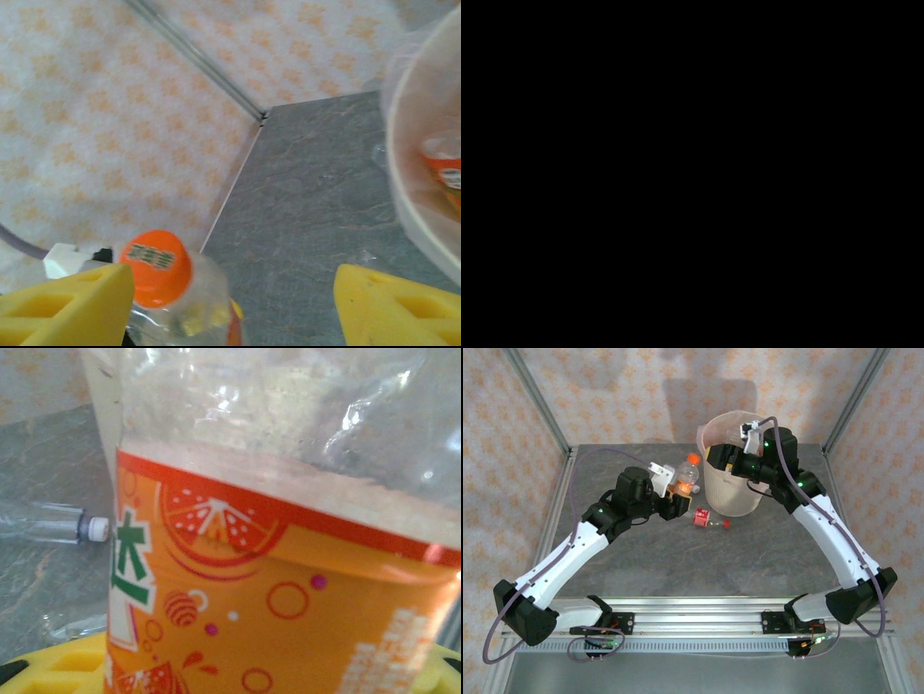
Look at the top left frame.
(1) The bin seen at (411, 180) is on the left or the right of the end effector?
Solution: right
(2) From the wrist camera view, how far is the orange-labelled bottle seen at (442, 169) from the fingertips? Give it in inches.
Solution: 6.2
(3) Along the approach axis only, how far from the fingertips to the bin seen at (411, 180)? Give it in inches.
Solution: 3.3
